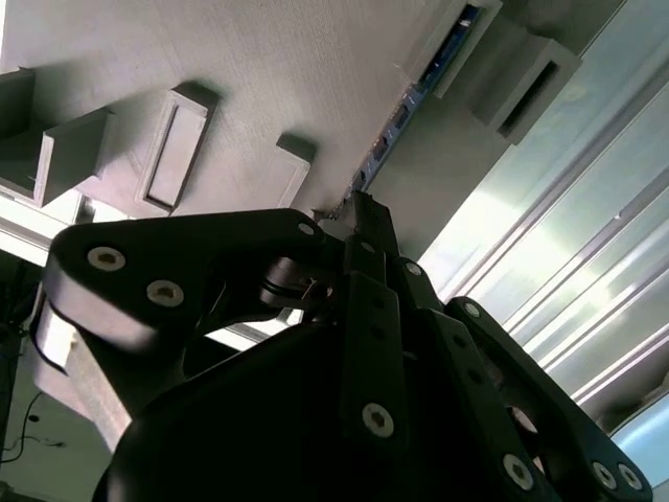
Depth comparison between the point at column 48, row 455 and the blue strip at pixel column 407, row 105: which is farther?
the point at column 48, row 455

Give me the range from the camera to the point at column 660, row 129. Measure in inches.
7.1 inches

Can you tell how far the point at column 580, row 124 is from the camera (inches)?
7.1 inches

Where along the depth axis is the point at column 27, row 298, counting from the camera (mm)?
1047 millimeters

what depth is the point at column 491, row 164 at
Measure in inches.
7.4 inches

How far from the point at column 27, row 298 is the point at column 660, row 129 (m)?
1.281 meters

